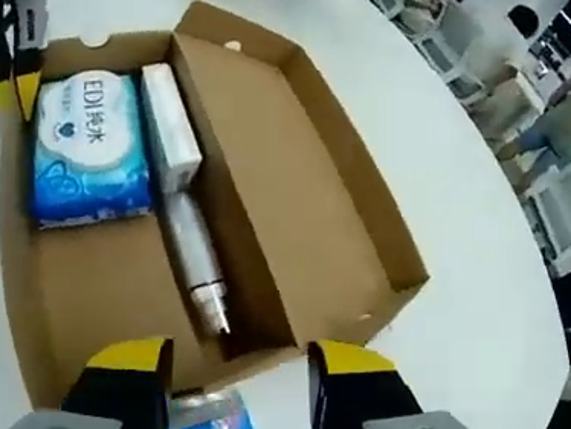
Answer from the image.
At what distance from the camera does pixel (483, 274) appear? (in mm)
about 459 mm
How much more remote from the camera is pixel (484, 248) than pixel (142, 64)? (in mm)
about 232 mm
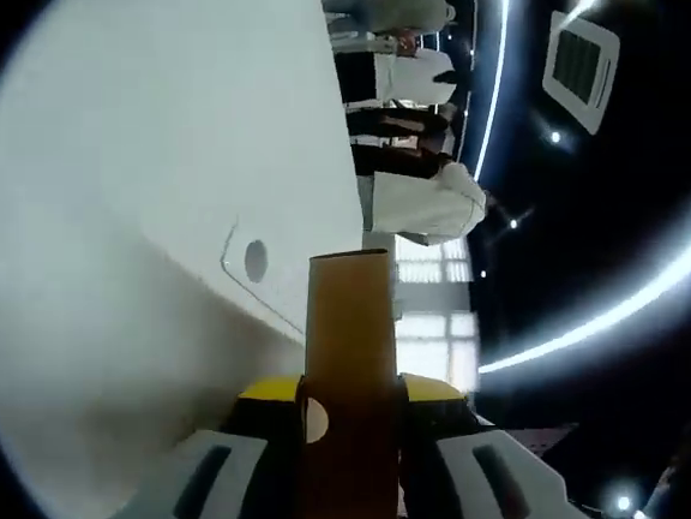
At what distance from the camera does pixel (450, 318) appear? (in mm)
about 4712 mm
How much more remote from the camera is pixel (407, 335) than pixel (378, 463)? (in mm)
about 4598 mm
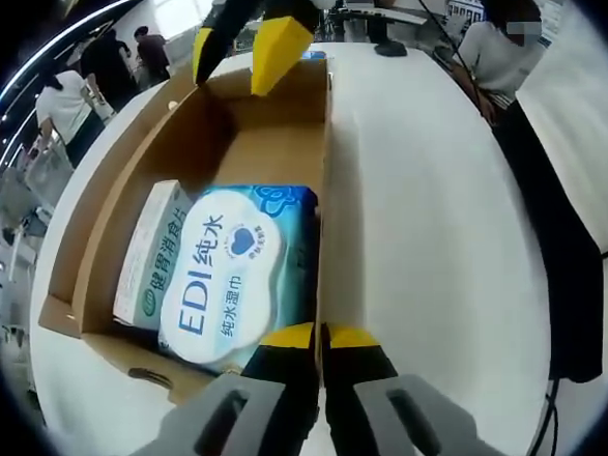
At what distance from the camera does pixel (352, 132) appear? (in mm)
about 248 mm
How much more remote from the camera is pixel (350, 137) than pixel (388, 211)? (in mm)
about 54 mm
